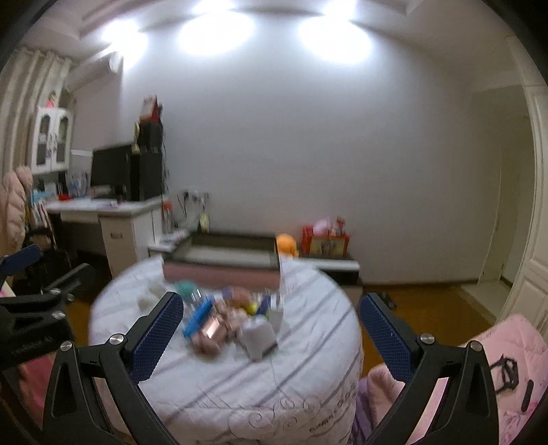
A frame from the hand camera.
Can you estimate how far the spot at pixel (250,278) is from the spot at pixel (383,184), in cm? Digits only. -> 155.1
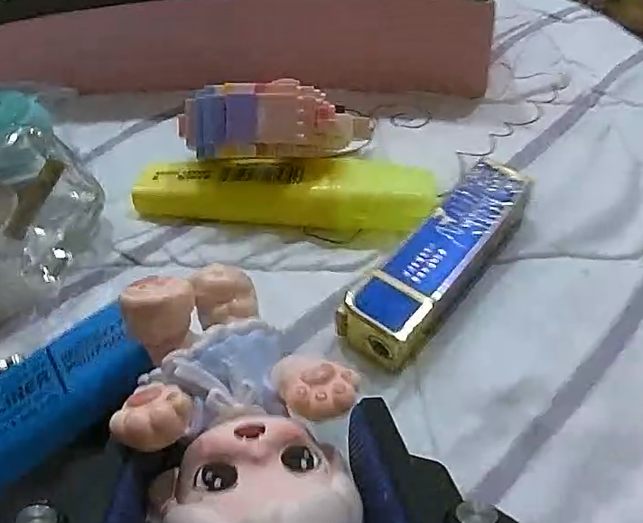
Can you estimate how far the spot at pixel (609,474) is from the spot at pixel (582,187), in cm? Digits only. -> 10.8
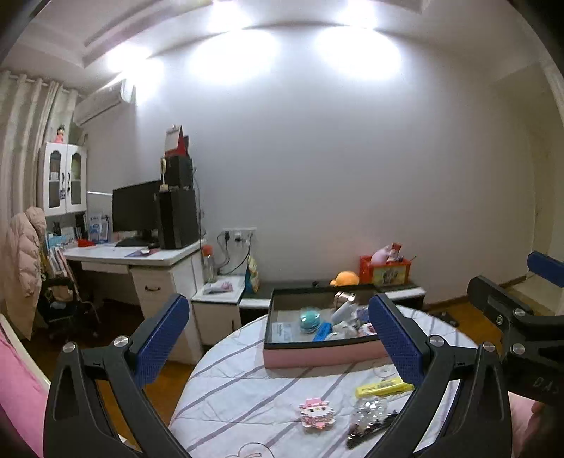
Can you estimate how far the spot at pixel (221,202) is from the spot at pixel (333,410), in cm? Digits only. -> 142.9
